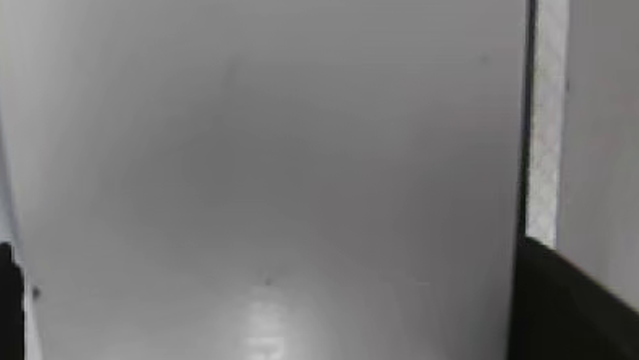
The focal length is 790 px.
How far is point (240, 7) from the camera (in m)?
0.09
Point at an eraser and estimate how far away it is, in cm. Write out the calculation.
Pixel: (258, 91)
Edges: (7, 155), (518, 155)
Size in the image = 518 − 7 = 511 px
Physical size ≈ 6.0 cm
Distance from the camera = focal length × physical size ÷ size in the image = 790 × 6.0 ÷ 511 = 9.3 cm
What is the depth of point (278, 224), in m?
0.10
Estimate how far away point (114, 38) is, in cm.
9.0
